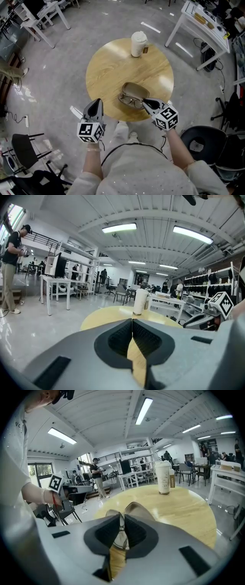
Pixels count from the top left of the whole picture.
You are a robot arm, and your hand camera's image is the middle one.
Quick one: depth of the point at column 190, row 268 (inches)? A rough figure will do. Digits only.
119
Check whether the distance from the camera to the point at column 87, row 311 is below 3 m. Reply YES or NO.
YES
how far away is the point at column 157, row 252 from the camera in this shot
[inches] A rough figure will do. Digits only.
102
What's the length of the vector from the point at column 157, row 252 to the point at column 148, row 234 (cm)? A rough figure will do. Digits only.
116
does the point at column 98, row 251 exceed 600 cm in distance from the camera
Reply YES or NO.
NO
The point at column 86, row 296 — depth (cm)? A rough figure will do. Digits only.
291
